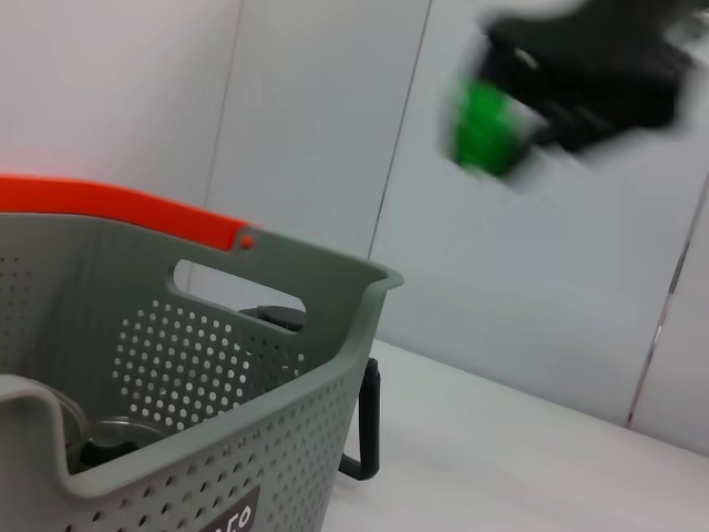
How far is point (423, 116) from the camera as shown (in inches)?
35.64

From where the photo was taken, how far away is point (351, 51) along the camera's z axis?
907 mm

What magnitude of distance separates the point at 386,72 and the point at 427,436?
1.604 feet

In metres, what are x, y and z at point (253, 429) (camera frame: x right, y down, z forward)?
(-0.036, 0.060, 0.255)

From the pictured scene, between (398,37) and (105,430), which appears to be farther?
(398,37)

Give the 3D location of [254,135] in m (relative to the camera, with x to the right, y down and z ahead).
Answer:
(-0.136, -0.197, 0.983)

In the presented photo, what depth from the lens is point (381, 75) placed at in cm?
90.1

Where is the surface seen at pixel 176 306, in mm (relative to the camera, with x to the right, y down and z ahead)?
(-121, 25, 479)

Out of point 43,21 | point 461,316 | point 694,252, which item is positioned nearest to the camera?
point 43,21

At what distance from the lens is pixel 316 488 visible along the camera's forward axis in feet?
1.20

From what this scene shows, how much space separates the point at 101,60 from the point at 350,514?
0.37 meters

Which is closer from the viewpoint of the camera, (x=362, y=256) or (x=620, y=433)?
(x=620, y=433)

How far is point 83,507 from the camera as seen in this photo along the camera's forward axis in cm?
18.9

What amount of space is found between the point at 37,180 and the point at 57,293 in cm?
8.0

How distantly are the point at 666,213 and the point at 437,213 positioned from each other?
27.7cm

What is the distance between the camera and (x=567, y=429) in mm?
772

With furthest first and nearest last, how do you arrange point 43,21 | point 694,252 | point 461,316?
point 461,316 → point 694,252 → point 43,21

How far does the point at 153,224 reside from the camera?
18.92 inches

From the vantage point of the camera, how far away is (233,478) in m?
0.26

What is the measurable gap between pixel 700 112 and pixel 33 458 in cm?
80.4

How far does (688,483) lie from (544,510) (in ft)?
0.75

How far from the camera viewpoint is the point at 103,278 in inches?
19.02
